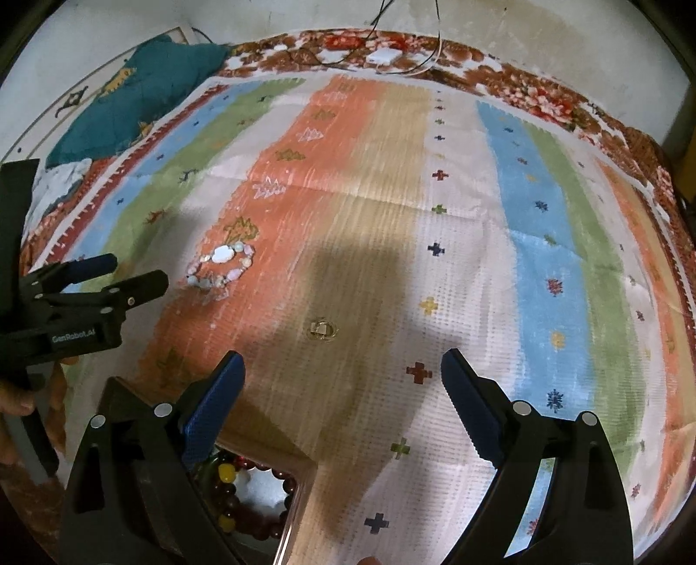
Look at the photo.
<question>which of the surface at 445,171 and the surface at 429,357 does the camera see from farther away
a: the surface at 445,171 b: the surface at 429,357</question>
<answer>a: the surface at 445,171</answer>
<question>Give the depth of the surface at 341,64 relative to the camera.
a: 530 millimetres b: 4508 millimetres c: 2209 millimetres d: 1083 millimetres</question>
<answer>a: 530 millimetres</answer>
<question>nearer the camera? the surface at 194,310 or the surface at 353,420
a: the surface at 353,420 b: the surface at 194,310</question>
<answer>a: the surface at 353,420</answer>
